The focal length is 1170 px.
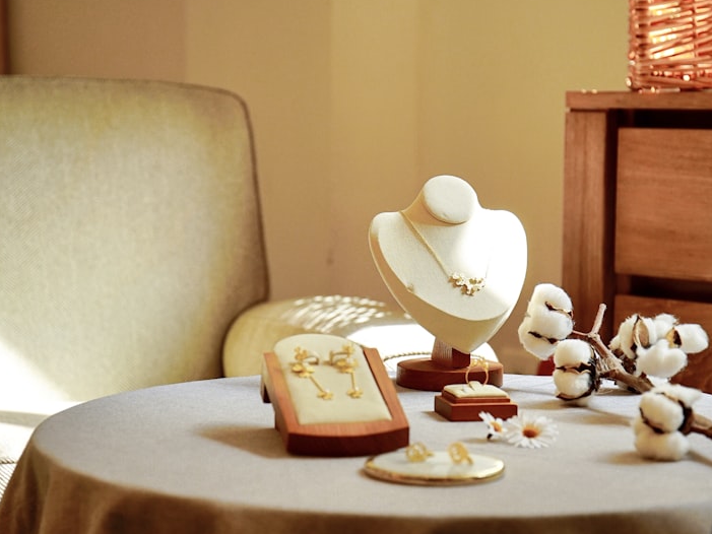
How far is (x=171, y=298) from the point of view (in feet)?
6.85

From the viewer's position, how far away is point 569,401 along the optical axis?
1.26m

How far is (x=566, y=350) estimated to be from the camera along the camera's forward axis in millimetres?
1242

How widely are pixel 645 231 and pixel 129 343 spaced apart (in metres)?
0.91

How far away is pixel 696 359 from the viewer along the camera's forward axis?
5.46 feet

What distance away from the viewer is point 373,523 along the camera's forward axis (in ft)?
2.82

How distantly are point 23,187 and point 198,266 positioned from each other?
1.09 feet

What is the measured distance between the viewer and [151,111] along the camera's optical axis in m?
2.12

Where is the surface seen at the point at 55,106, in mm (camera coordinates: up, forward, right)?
(282, 2054, -526)

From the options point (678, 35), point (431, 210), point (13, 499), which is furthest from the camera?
point (678, 35)

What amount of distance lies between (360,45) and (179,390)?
59.4 inches

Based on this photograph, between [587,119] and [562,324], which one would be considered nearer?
[562,324]

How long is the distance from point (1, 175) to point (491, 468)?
1.28 m

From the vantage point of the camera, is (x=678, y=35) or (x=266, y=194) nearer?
(x=678, y=35)

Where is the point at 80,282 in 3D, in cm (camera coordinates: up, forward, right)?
(-3, 202, -47)

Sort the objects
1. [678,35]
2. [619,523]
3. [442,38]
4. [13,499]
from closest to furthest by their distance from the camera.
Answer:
[619,523]
[13,499]
[678,35]
[442,38]

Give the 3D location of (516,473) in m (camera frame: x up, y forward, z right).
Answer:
(-0.17, 0.98, 0.14)

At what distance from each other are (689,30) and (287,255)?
1416mm

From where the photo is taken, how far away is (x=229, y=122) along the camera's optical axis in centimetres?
221

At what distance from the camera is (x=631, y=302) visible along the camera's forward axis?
1.73m

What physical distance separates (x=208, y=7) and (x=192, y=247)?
930 mm

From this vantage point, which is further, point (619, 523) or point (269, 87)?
point (269, 87)

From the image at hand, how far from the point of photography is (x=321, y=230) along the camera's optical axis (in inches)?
109
